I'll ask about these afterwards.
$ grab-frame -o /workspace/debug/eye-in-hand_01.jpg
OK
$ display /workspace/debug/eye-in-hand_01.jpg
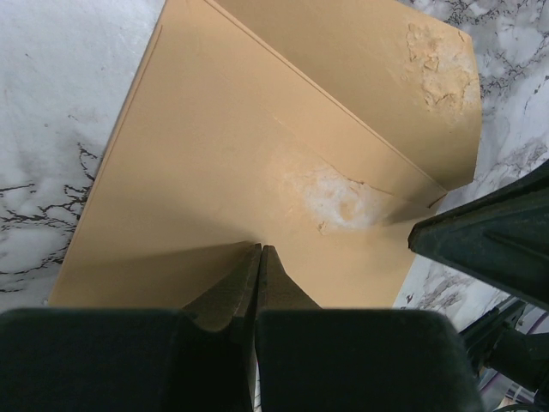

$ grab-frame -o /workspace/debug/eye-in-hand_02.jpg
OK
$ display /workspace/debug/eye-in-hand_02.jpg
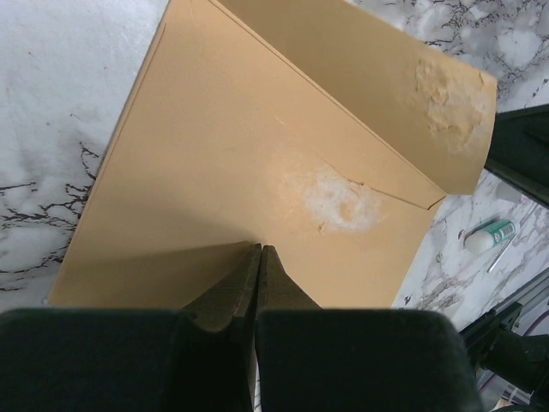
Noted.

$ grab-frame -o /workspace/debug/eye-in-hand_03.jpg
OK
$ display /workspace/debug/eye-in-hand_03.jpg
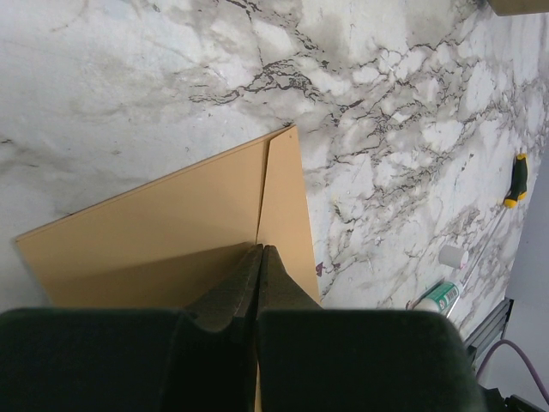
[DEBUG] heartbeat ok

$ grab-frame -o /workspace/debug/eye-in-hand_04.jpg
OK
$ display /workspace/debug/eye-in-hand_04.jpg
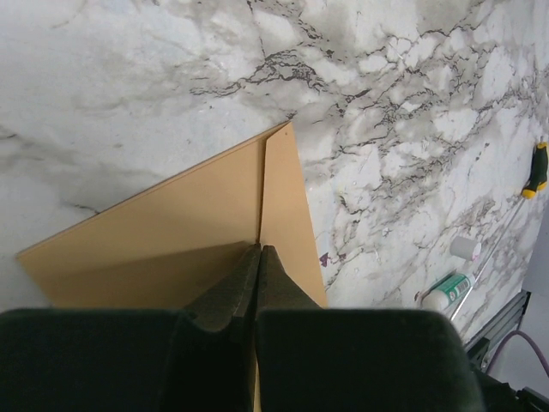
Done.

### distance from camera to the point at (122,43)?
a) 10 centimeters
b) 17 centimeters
a)

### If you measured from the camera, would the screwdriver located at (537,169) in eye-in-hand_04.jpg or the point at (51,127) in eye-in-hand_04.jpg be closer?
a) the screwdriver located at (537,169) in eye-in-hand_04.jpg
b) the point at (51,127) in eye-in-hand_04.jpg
b)

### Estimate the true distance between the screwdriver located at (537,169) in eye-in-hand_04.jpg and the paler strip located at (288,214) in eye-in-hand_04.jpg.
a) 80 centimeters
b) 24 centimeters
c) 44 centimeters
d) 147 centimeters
c)

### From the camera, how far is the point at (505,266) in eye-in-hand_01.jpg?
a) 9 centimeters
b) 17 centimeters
b)

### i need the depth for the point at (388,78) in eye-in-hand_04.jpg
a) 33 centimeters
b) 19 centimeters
b)

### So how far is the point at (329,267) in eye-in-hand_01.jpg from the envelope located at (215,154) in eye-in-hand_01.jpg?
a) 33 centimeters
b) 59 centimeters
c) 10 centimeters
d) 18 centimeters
c)

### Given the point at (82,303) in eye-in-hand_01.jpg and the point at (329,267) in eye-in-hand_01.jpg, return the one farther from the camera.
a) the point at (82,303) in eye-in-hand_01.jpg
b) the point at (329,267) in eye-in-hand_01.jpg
b)

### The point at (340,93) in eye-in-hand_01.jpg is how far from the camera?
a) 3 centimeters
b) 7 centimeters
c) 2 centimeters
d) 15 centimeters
d)

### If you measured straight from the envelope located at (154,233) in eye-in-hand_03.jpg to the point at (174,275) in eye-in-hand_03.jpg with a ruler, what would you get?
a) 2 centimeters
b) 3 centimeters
a)

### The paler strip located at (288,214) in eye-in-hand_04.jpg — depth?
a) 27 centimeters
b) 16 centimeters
b)

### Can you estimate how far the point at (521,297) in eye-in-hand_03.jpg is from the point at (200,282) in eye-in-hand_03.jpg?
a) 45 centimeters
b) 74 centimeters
b)

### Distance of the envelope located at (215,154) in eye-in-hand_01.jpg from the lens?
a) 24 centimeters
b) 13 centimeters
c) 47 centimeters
b)

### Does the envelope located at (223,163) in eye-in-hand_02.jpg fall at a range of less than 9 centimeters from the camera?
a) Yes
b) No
b)

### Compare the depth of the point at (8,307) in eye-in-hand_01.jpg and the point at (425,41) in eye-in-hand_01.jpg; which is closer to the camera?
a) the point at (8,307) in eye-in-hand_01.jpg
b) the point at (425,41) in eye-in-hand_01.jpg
a)

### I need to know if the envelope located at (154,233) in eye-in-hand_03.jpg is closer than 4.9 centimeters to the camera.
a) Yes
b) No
b)

